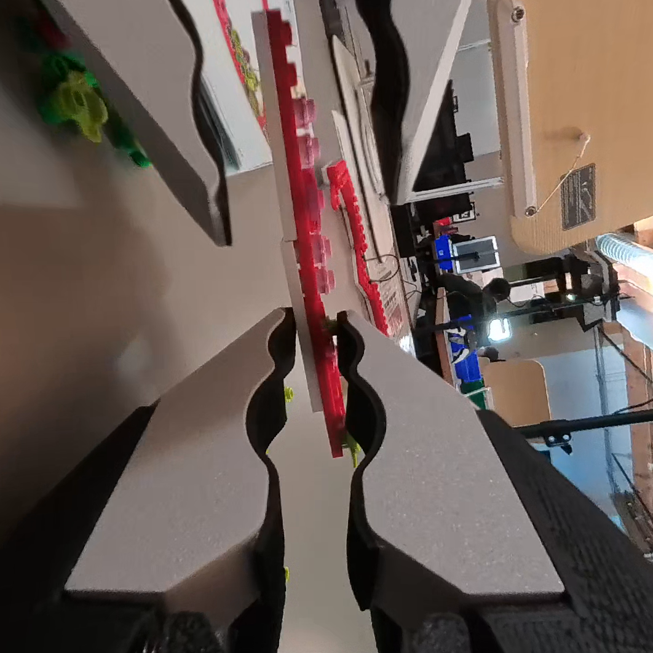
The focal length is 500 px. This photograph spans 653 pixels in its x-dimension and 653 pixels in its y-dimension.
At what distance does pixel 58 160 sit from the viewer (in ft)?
0.379

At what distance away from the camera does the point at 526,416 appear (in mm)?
1987

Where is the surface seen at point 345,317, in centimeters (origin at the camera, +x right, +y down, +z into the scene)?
(0.4, -0.2, 12.8)

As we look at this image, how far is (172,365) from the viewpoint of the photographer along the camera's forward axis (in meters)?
0.142

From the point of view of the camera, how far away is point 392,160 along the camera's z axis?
125 millimetres

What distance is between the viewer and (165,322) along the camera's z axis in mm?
143

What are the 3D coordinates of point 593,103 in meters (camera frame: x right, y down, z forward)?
(0.276, -0.228, 0.538)

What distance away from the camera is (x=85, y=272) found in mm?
116

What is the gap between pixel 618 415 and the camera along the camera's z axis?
2.373 feet

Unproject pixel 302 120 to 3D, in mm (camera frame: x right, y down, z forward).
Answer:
(-6, -47, 118)

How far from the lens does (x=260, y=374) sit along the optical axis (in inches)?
4.10

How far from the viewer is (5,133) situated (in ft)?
0.337
